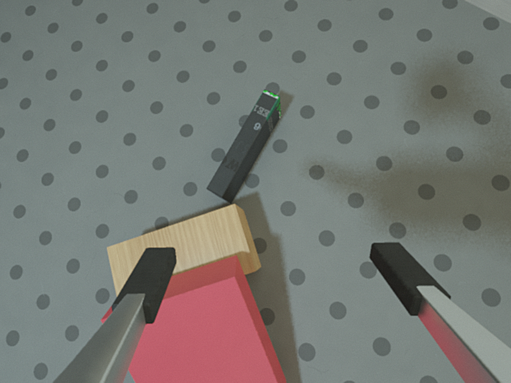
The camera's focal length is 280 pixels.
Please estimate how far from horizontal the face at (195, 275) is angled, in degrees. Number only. 65
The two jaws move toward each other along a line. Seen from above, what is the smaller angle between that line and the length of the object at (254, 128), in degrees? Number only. 59
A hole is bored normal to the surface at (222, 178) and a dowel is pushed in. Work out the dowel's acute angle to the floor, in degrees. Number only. 90
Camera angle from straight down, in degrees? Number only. 12
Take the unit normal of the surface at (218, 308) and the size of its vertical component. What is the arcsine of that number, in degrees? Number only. 65
